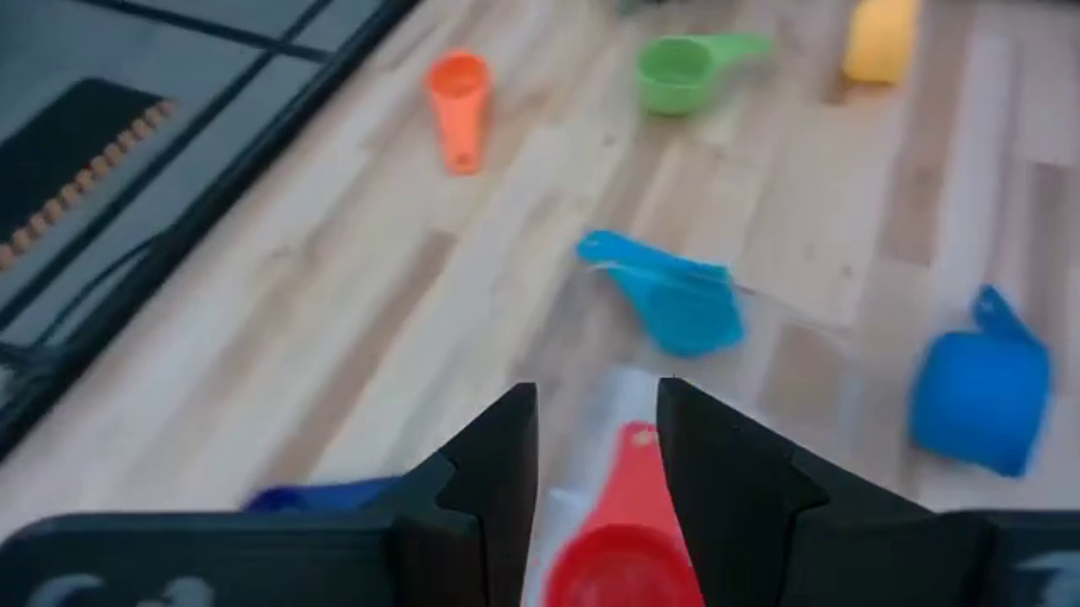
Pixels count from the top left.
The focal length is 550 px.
To get to the orange cup @ x=459, y=78, does the red cup @ x=625, y=567 need to travel up or down in the frame?
[A] up
[B] down
Answer:
[A]
quick one: does the orange cup @ x=459, y=78 move right or left to get to the red cup @ x=625, y=567?
[A] right
[B] left
Answer:
[A]
Which way does the orange cup @ x=459, y=78 need to move relative to the camera to reach the red cup @ x=625, y=567, farther or closer?
[A] farther
[B] closer
Answer:
[B]
is the orange cup @ x=459, y=78 too wide for a gripper opening of 2.2 centimeters?
[A] No
[B] Yes
Answer:
[B]
